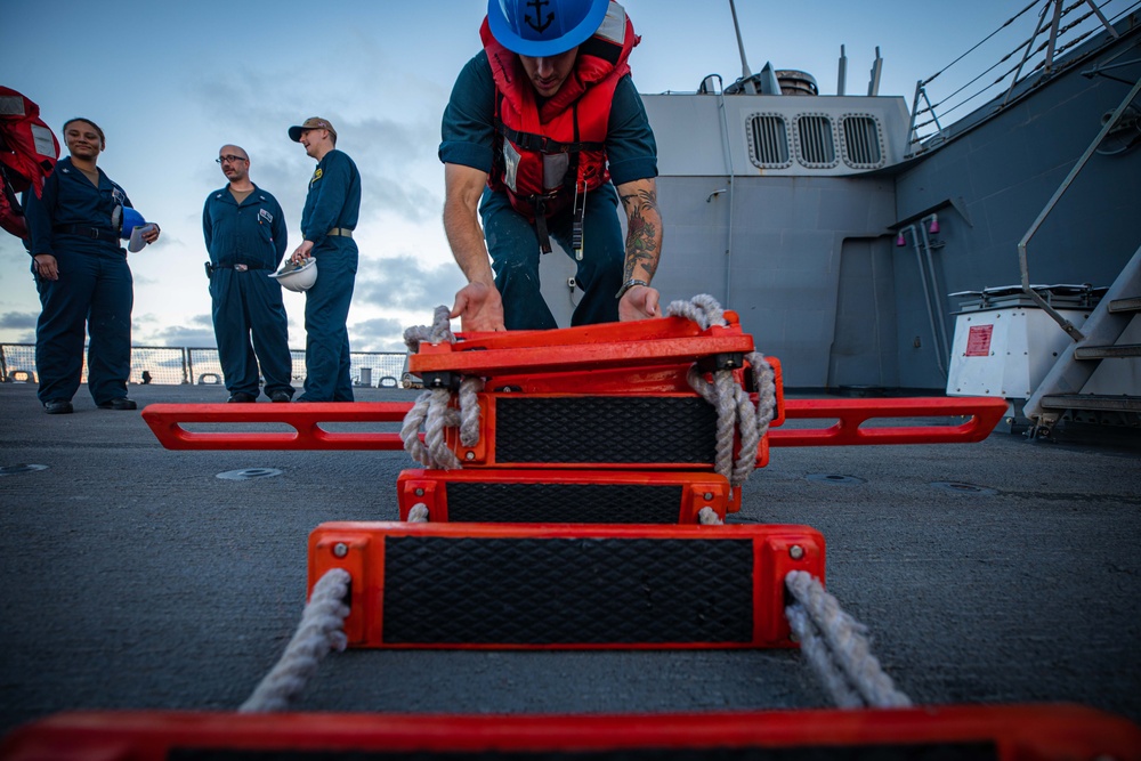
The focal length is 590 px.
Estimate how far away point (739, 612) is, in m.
0.902
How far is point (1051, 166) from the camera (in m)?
4.405
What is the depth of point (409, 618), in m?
0.896
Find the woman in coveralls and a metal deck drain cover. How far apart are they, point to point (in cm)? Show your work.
Woman in coveralls: at (82, 276), depth ≈ 329.0 cm
Metal deck drain cover: at (250, 474), depth ≈ 189.6 cm
Gap in the image plane ≈ 190.1 cm
Depth gap = 329.0 − 189.6 = 139.4 cm
Straight-line distance = √(gap in the image plane² + depth gap²) = √(190.1² + 139.4²) = 235.7 cm
